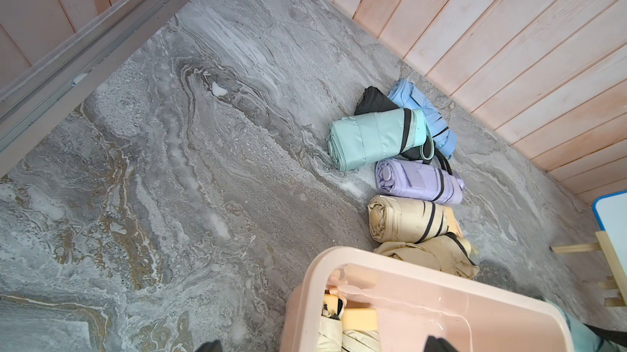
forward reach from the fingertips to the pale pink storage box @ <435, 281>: 0.097 meters.
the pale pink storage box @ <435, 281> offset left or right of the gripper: Right by 0.093 meters.
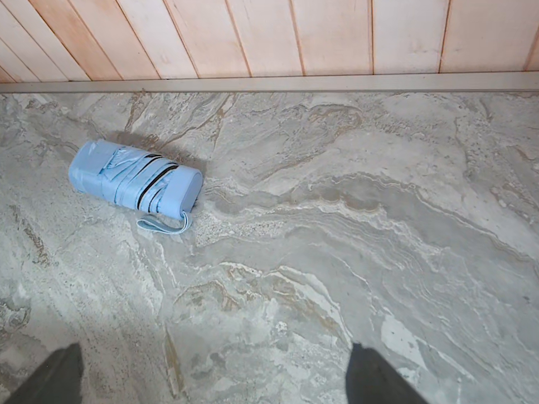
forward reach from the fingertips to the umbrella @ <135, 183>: 0.286 meters.
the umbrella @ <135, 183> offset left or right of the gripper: Left by 0.092 meters.
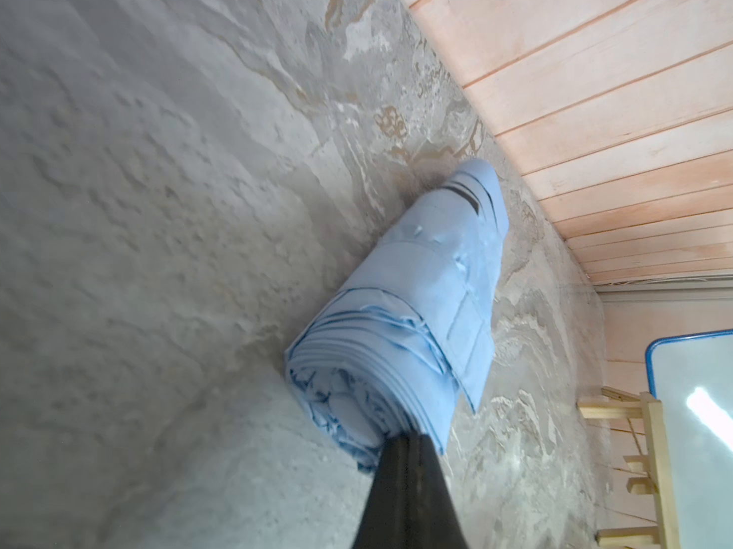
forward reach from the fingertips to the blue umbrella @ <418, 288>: 0.031 meters.
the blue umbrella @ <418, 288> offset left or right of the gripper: Right by 0.003 meters.
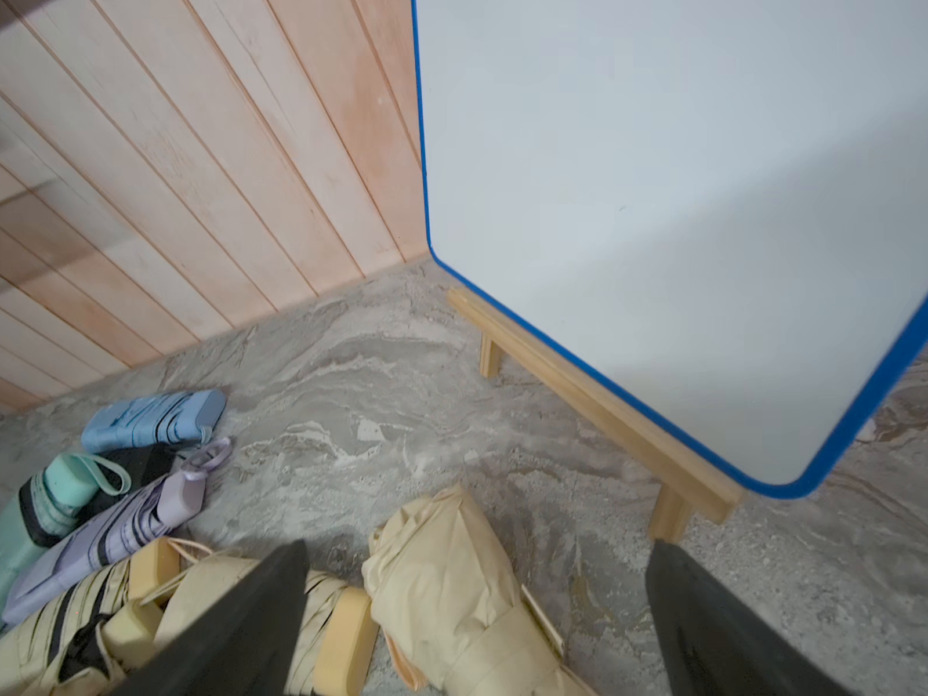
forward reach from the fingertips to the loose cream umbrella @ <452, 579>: 0.077 meters.
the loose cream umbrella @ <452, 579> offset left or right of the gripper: Left by 0.017 meters.
